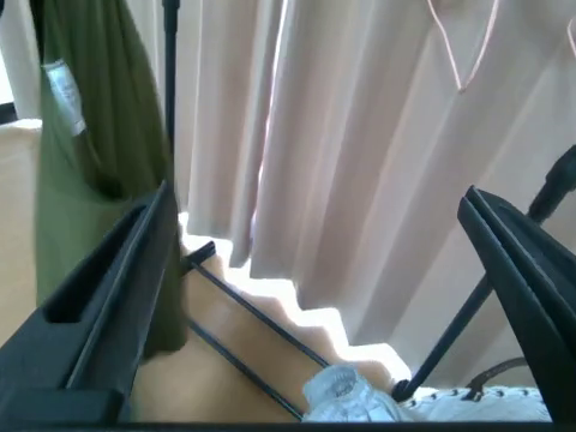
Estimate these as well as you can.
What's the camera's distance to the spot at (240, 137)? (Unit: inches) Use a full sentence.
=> The spot at (240, 137) has a depth from the camera of 38.8 in.
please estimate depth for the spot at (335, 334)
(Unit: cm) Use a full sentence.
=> The spot at (335, 334) lies at roughly 109.6 cm from the camera.
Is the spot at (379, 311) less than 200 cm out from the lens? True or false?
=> True
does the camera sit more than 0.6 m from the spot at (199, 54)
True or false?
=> True
